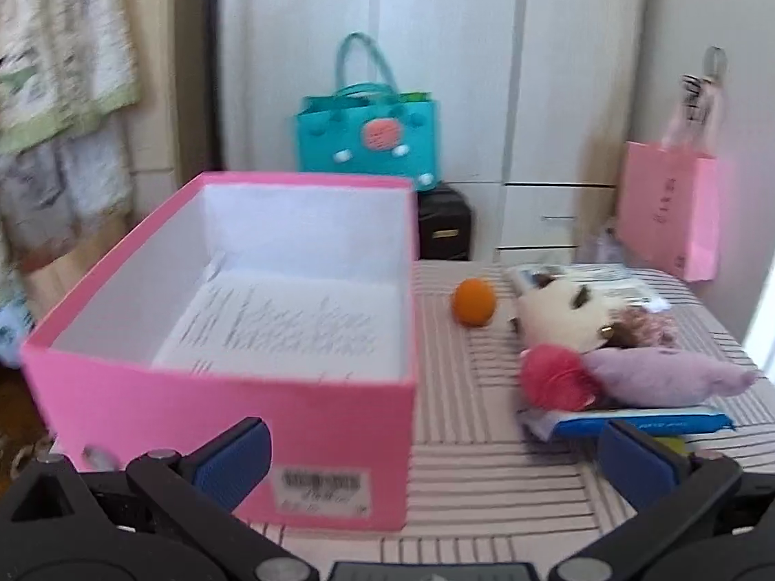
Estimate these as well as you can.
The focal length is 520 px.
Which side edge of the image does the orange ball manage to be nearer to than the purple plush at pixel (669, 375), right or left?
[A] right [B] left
[B]
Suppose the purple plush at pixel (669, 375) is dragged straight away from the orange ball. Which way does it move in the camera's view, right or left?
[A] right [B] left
[A]
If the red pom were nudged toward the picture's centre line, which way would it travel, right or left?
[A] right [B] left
[B]
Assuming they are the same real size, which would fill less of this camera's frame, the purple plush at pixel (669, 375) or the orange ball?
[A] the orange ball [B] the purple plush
[A]
